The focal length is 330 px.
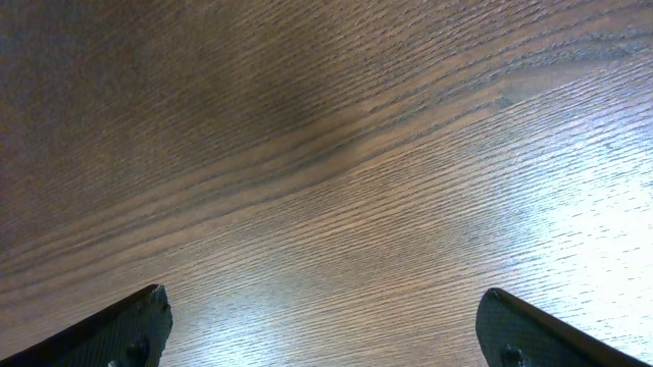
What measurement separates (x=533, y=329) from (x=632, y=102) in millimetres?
118

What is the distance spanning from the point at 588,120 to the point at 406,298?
0.386 feet

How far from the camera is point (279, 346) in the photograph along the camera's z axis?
0.675 ft

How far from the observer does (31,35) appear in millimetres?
178

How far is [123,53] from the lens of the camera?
17.1 cm

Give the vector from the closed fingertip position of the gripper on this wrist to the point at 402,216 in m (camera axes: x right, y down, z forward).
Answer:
(0.040, -0.018, 0.071)

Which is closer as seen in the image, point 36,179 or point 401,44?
point 401,44

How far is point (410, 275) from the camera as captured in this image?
0.570ft

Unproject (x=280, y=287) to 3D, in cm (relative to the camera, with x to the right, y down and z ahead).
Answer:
(-2.5, 6.2, 19.3)

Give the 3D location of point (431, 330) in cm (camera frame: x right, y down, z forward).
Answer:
(5.9, 8.2, 18.1)

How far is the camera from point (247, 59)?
6.24 inches

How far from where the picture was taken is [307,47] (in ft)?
0.496

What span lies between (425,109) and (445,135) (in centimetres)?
1.5

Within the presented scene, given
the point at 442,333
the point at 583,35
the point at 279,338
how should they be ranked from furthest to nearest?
1. the point at 279,338
2. the point at 442,333
3. the point at 583,35

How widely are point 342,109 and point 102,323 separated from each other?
0.399 ft

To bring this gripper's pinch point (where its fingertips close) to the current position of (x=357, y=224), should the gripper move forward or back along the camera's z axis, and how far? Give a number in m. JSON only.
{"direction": "forward", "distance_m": 0.077}

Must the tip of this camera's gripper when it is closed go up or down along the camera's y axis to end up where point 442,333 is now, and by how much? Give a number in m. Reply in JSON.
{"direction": "down", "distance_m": 0.048}

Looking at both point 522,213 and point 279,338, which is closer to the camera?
point 522,213

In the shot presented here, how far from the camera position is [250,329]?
0.206 metres

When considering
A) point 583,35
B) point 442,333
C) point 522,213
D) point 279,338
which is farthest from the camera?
point 279,338

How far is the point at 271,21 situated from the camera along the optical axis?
151 mm

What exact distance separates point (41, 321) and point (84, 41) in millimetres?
210

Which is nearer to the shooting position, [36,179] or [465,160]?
[465,160]

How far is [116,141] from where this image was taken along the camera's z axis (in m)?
0.187

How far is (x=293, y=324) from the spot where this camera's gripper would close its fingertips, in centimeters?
11.7

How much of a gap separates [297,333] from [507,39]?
0.617 feet

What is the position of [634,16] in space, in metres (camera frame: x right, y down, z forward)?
(0.117, -0.062, 0.124)
